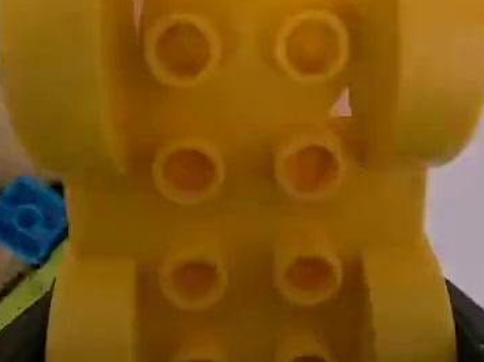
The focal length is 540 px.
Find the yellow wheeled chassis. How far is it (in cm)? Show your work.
Position in the image: (245, 97)
Edge pixels: (25, 144), (466, 144)
Size in the image = 466 − 25 = 441 px
Real size ≈ 5.6 cm
Distance = focal length × real size ÷ size in the image = 540 × 5.6 ÷ 441 = 6.9 cm
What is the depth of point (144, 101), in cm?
7.3
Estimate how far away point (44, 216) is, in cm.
25.4
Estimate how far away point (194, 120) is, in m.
0.074
